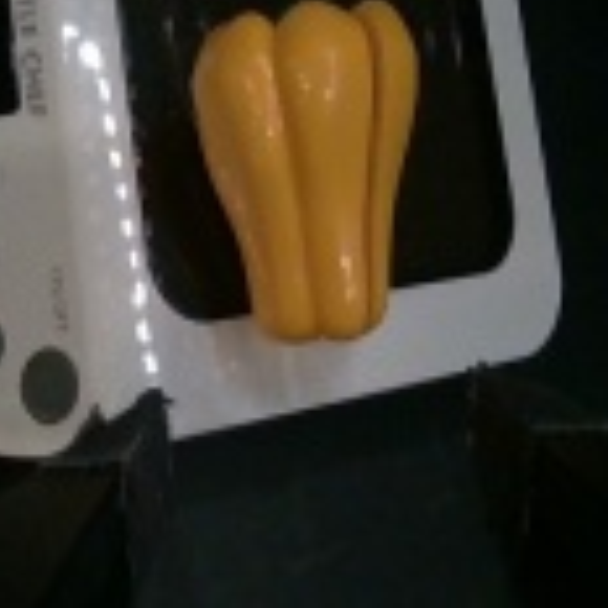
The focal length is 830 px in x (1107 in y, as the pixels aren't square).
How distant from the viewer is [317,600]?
0.234 metres

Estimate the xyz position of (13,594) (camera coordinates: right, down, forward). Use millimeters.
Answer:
(-30, 22, 83)

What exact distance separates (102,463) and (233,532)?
11.7cm

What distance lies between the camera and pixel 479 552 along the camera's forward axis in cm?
26.3

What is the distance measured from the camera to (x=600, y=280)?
300mm

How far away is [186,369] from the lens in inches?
8.10

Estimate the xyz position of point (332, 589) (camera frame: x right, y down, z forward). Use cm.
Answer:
(0.8, 6.2, 23.7)

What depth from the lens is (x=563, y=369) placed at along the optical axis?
0.287m

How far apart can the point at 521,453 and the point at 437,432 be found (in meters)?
0.140

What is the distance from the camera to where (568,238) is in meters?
0.295

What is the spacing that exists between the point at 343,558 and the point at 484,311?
0.234 feet

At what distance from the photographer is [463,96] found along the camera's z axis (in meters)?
0.272

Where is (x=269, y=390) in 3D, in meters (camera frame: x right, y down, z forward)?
(-0.009, 0.017, 0.217)

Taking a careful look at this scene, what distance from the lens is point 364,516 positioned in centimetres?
24.6

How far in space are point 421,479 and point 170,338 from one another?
0.308 feet

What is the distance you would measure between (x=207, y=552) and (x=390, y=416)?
6.7 cm

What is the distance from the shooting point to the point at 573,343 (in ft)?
0.954
